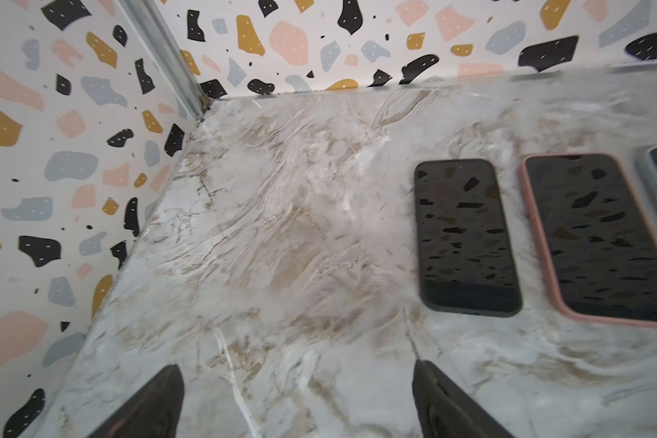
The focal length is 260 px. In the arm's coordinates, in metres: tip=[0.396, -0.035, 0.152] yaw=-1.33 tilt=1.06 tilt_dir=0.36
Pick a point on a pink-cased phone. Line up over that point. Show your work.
Pink-cased phone: at (602, 235)
Where the gripper would land: (333, 399)
Offset right in the picture ≈ 0.229 m
Offset up in the picture ≈ 0.102 m
Picture right, in the arm's axes = (cos(yaw), sin(yaw)) = (cos(-1.33), sin(-1.33)) = (0.238, -0.971)
Picture up, in the arm's axes = (-sin(yaw), cos(yaw)) = (0.971, 0.238)
Move = offset right · picture right + offset up · picture up = 0.229 · (0.238, -0.971) + 0.102 · (0.971, 0.238) = (0.154, -0.198) m
New position = tip + move = (0.396, -0.035) + (0.154, -0.198) = (0.550, -0.233) m
Length of the move = √(0.154² + (-0.198)²) = 0.251 m
Lined up to begin with (within 0.02 m)? 0.251 ≥ 0.02, so no
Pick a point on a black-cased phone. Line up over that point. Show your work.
Black-cased phone: at (466, 235)
Where the gripper would land: (333, 399)
Offset right in the picture ≈ 0.134 m
Offset up in the picture ≈ 0.119 m
Picture right, in the arm's axes = (cos(yaw), sin(yaw)) = (cos(-1.33), sin(-1.33)) = (0.238, -0.971)
Picture up, in the arm's axes = (-sin(yaw), cos(yaw)) = (0.971, 0.238)
Move = offset right · picture right + offset up · picture up = 0.134 · (0.238, -0.971) + 0.119 · (0.971, 0.238) = (0.147, -0.102) m
New position = tip + move = (0.396, -0.035) + (0.147, -0.102) = (0.543, -0.137) m
Length of the move = √(0.147² + (-0.102)²) = 0.179 m
Lined up to begin with (within 0.02 m)? 0.179 ≥ 0.02, so no
